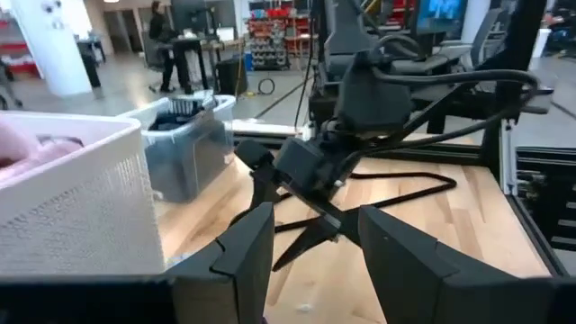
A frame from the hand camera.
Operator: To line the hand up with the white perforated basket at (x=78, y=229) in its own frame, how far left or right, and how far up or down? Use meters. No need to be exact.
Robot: To line the gripper up with the white perforated basket at (x=78, y=229) in its own frame, it should move 0.19 meters to the left and 0.08 meters down.
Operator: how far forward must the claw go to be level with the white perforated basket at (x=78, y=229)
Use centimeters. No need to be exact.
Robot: 12 centimeters in the pointing direction.
